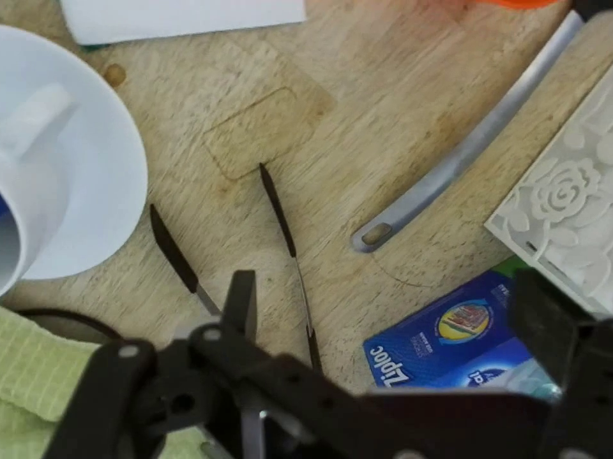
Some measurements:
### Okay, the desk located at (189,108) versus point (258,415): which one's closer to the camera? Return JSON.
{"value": "point (258,415)"}

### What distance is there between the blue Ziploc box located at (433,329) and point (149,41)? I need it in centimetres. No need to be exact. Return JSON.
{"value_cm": 29}

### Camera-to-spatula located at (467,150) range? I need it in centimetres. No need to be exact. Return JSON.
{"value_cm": 35}

